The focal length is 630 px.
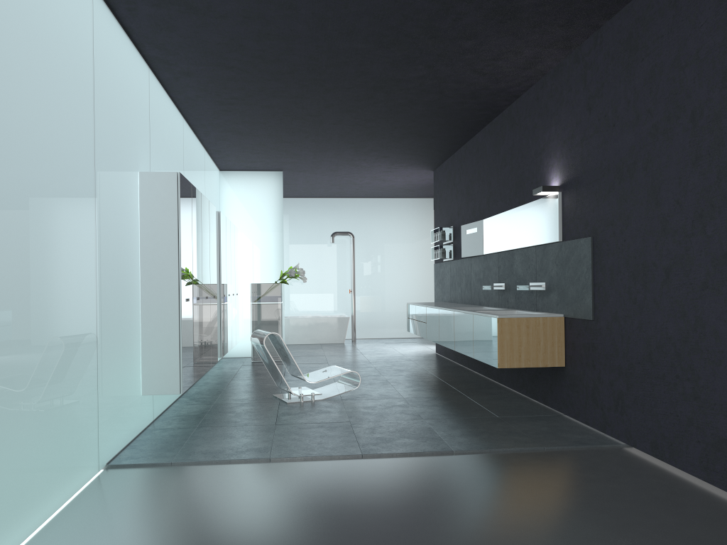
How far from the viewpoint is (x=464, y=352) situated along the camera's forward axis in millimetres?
7957

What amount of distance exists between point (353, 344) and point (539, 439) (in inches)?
384

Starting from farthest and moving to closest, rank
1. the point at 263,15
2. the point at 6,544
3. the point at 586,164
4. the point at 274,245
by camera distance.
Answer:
the point at 274,245
the point at 586,164
the point at 263,15
the point at 6,544

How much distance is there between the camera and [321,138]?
10048mm

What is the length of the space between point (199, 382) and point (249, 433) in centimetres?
359

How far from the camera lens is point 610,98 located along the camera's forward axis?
5.68 meters

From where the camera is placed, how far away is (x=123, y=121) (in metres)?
5.69

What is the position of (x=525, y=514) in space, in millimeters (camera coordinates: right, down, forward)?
(1001, 1418, 3901)

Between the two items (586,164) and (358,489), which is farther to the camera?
(586,164)

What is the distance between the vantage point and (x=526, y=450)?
5.40 meters

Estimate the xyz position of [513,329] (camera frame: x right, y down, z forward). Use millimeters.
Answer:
(1585, 458, 6642)

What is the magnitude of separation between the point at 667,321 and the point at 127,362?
4596mm

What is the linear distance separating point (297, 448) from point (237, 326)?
6655 mm

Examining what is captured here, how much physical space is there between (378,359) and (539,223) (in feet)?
18.3

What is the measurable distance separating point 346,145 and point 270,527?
787cm

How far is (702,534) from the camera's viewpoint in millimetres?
3557

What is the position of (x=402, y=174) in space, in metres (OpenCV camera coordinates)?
(0.83, -2.38, 13.48)

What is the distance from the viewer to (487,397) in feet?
25.9

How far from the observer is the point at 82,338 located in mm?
4544

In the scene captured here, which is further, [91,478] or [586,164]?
[586,164]

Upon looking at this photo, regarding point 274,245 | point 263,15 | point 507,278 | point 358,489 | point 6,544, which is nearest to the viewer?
point 6,544

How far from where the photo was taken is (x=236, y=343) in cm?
1158

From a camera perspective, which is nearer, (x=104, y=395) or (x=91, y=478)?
(x=91, y=478)
